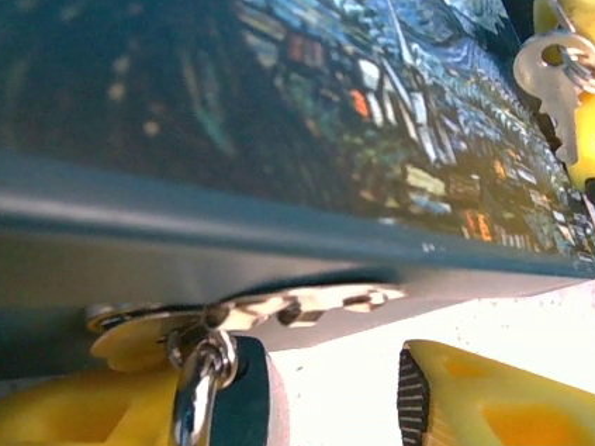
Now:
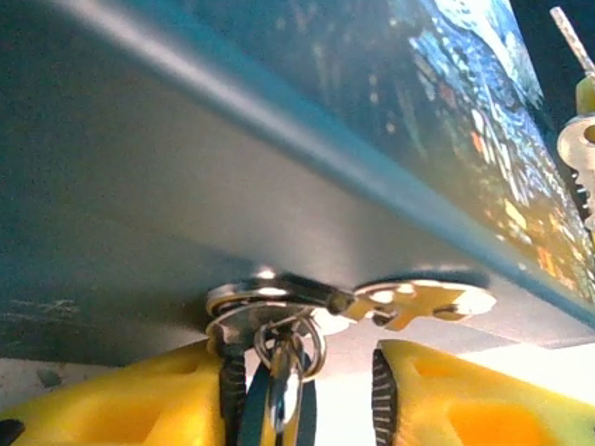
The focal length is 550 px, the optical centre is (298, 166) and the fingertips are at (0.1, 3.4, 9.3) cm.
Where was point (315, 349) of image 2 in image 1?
[225, 355]
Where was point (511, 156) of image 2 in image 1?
[431, 105]
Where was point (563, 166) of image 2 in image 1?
[525, 96]
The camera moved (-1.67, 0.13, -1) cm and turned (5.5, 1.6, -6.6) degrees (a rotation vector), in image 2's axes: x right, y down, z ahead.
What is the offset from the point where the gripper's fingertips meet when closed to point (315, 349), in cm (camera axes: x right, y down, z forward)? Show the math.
Match in image 1: (225, 355)
Lens distortion: small
Corrected for the turn = (225, 355) rotated by (-5.5, -1.6, 6.6) degrees = (181, 406)
Shift in x = 181 - 315 = -134 px
Pixels from centre = 181 - 298 = -117 px
Depth = (focal length · move right - pixels from centre · move ahead) / shift = (550 · (-1.67) - (-117) · (-1)) / (-134) = (-918.5 - 117) / (-134) = -1035.5 / (-134) = 7.7 cm
Right of the camera = (x - centre x) · depth / focal length = (315 - 298) · 7.7 / 550 = 0.2 cm
Down from the camera = (y - centre y) · depth / focal length = (349 - 166) · 7.7 / 550 = 2.6 cm
Offset = (right, down, depth) - fingertips = (0.2, 2.6, 7.7) - (0.1, 3.4, 9.3) = (0.1, -0.8, -1.6) cm
Between the fingers? maybe
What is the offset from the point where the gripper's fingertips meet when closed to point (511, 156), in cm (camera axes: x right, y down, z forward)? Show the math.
Match in image 1: (431, 105)
Lens distortion: small
Corrected for the turn = (431, 105) rotated by (-5.5, -1.6, 6.6) degrees = (417, 173)
Shift in x = 417 - 511 = -94 px
Pixels from centre = 417 - 298 = 119 px
Depth = (focal length · move right - pixels from centre · move ahead) / shift = (550 · (-1.67) - 119 · (-1)) / (-94) = (-918.5 - (-119)) / (-94) = -799.5 / (-94) = 8.5 cm
Right of the camera = (x - centre x) · depth / focal length = (511 - 298) · 8.5 / 550 = 3.3 cm
Down from the camera = (y - centre y) · depth / focal length = (156 - 166) · 8.5 / 550 = -0.2 cm
Offset = (right, down, depth) - fingertips = (3.3, -0.2, 8.5) - (0.1, 3.4, 9.3) = (3.2, -3.6, -0.8) cm
Between the fingers? no
